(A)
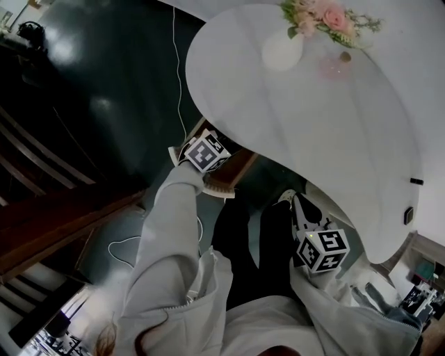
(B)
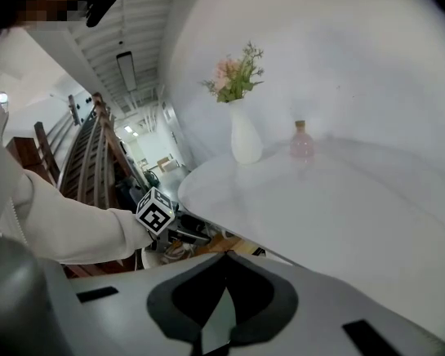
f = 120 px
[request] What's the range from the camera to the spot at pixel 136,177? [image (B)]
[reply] ~83.1 in
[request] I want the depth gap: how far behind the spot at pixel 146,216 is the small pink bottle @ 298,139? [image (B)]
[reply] ~4.2 in
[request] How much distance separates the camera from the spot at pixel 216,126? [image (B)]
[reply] ~48.9 in
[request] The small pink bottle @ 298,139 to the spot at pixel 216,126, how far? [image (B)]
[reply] ~40.9 in
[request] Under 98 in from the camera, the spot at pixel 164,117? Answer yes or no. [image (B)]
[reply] No
